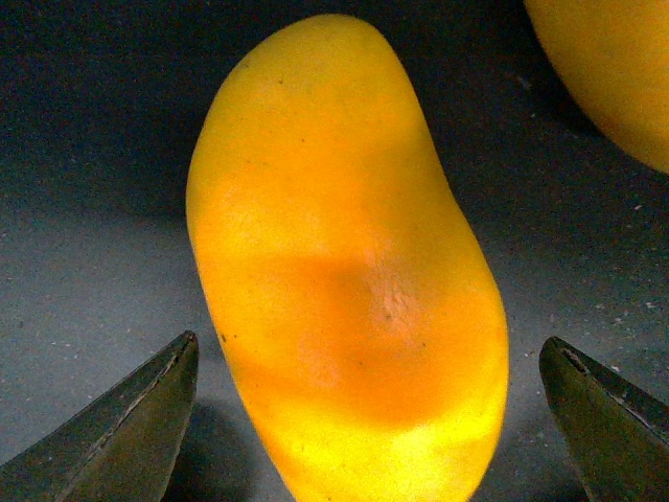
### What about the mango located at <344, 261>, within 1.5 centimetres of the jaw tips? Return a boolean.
false

